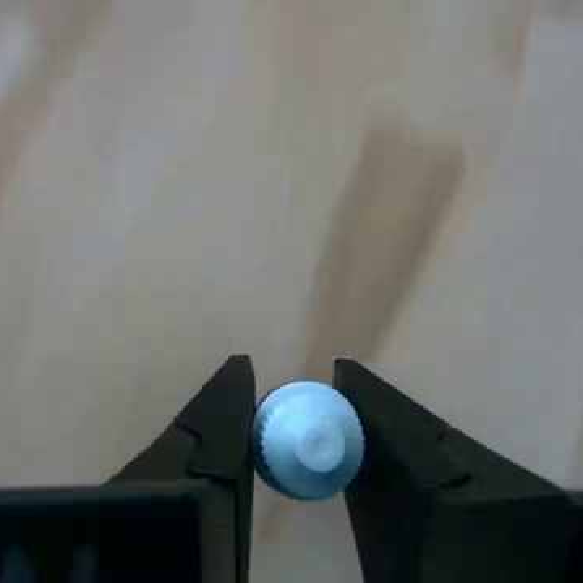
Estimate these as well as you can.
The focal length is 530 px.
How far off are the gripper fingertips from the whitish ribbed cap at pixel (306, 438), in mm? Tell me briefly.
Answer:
Right now, the whitish ribbed cap at pixel (306, 438) is 39 mm from the gripper tips.
